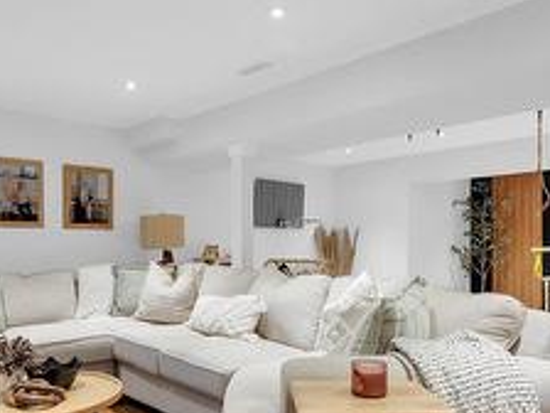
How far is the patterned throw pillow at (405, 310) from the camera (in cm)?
242.6
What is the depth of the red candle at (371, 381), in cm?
161.5
